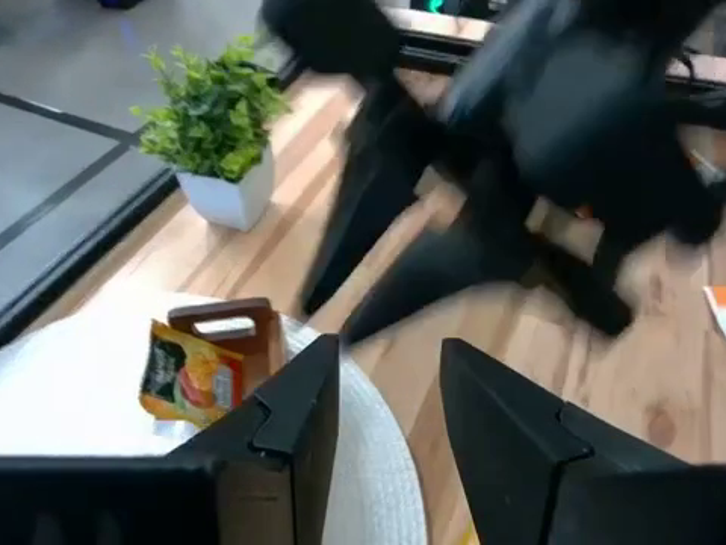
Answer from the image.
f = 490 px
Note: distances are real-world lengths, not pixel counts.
So how far is point <49, 244> from point <182, 370>? Tell me briefly.

Straight-line distance, point <49, 244> to point <182, 370>: 203.6 centimeters.

For point <82, 274> and point <628, 77>, which is farther from the camera? Answer in a sentence.

Comparing point <628, 77> and point <82, 274>, the more distant object is point <82, 274>.

Depth-wise, point <480, 451> or point <182, 370>: which comes first? Answer in a sentence.

Looking at point <480, 451> and point <182, 370>, the camera sits closer to point <480, 451>.

Is point <511, 447> at a shallower depth than point <49, 244>? (yes/no)

yes

